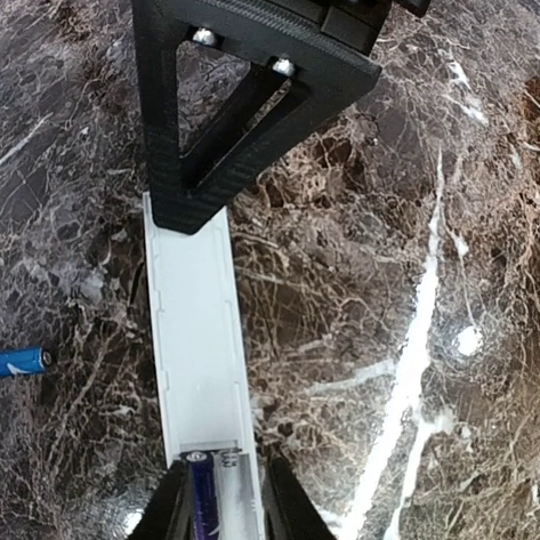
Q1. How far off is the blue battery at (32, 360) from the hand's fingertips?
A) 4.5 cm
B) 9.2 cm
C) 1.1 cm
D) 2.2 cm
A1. B) 9.2 cm

